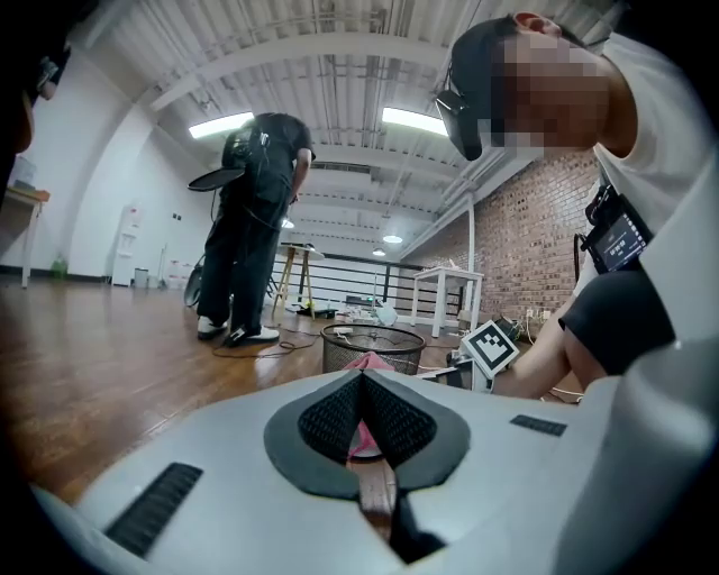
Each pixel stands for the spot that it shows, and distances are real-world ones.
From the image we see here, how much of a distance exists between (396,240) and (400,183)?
1.432 meters

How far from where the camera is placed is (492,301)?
7.504ft

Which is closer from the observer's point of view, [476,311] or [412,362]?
[412,362]

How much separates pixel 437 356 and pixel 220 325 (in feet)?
4.612

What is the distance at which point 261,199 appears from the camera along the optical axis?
75.9cm

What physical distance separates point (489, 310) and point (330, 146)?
13.178 ft

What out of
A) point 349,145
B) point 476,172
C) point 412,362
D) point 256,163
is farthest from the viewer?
point 349,145

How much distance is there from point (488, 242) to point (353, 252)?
15.400ft

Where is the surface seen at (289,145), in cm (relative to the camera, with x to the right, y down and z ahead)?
(-45.0, -87.6, 82.3)

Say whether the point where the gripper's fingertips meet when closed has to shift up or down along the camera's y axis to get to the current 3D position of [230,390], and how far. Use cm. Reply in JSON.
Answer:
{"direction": "down", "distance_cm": 27.9}

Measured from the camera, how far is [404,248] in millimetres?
6490

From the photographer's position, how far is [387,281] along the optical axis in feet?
9.590

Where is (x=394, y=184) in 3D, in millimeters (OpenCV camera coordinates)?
(684, -2131, 3199)

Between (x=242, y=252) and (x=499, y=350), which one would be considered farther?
(x=242, y=252)

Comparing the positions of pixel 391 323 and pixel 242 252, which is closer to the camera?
pixel 242 252

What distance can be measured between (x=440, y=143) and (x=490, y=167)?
94.3 cm

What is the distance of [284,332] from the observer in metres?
1.185

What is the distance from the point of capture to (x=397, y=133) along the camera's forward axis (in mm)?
2225

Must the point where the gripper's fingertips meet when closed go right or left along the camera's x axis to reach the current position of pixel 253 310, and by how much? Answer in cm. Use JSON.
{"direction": "left", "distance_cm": 58.9}

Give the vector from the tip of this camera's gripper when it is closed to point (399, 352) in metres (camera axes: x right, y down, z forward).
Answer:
(0.056, 0.060, 0.168)

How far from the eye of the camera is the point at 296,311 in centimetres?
223.8

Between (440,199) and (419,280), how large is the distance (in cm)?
232.7

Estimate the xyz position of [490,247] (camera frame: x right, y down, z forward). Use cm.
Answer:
(216.1, -65.9, 242.9)

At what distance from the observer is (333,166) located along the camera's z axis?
9.764ft

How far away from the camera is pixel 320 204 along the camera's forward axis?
4.565 m

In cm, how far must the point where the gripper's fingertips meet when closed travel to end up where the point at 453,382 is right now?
16.4

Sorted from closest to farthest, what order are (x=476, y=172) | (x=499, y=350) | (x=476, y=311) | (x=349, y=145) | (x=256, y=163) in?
(x=499, y=350)
(x=256, y=163)
(x=476, y=311)
(x=476, y=172)
(x=349, y=145)
